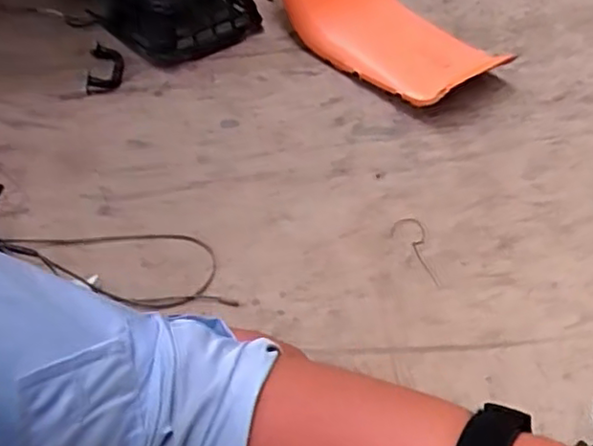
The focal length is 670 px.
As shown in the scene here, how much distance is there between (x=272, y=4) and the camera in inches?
68.87

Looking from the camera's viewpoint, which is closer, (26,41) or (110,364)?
(110,364)

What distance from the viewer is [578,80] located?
1663 mm

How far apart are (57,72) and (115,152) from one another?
317 mm

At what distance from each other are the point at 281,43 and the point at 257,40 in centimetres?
5.8

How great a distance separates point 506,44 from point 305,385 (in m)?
1.685

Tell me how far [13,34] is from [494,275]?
1199mm

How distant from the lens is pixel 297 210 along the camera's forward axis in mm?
1267

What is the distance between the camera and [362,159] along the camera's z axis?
54.74 inches

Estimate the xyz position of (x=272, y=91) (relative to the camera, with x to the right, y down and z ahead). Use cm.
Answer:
(-5.5, -29.6, 152.3)

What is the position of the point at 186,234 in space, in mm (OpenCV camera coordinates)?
(-197, 21, 1204)

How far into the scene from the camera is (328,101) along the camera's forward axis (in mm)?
1497

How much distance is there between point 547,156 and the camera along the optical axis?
143.9cm

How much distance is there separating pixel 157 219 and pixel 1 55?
0.656m

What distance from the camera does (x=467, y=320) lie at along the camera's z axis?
1130mm

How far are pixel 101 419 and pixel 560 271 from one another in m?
1.103

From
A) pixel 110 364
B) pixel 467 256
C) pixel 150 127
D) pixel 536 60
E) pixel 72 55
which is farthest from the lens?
pixel 536 60

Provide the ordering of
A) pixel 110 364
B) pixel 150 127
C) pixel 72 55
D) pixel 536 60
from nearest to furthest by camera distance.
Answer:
1. pixel 110 364
2. pixel 150 127
3. pixel 72 55
4. pixel 536 60

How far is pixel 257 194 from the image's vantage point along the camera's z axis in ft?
4.245

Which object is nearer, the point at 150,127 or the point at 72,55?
the point at 150,127

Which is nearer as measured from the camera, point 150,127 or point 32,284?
point 32,284

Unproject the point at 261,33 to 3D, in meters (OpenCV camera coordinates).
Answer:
(-0.084, -0.458, 1.645)

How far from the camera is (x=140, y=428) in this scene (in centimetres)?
28.8
